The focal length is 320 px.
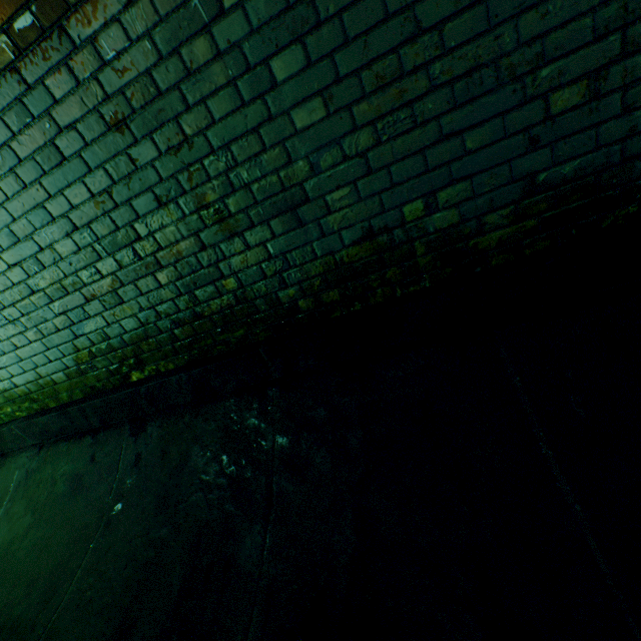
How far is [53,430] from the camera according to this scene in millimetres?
2678

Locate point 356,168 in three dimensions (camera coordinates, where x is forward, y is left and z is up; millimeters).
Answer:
(1443, -160, 683)

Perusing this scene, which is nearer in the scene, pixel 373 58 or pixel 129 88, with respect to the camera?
pixel 373 58

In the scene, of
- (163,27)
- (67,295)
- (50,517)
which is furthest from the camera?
(50,517)

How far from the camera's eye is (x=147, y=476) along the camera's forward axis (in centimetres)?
207

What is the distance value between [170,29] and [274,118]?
491 mm

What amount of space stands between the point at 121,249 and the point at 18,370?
1.60 metres

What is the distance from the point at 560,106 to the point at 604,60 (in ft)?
0.55

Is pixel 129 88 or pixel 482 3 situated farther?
pixel 129 88

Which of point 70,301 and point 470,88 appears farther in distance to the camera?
point 70,301

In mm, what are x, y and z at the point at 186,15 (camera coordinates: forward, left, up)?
(1226, 511, 1166)

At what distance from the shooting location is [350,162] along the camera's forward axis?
143 centimetres

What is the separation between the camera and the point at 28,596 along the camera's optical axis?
1867 mm

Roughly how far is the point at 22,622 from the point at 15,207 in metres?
2.26

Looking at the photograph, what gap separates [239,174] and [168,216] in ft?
1.52

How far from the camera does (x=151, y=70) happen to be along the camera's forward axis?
4.38 feet

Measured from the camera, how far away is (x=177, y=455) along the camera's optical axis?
205cm

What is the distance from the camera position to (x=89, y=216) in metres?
1.73

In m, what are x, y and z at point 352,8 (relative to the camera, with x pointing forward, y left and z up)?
(1.16, -0.11, 1.13)

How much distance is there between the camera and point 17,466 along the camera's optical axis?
271cm

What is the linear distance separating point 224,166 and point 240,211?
8.3 inches

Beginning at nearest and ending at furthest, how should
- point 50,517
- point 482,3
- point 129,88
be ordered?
point 482,3 < point 129,88 < point 50,517

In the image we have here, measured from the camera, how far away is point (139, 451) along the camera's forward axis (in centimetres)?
220
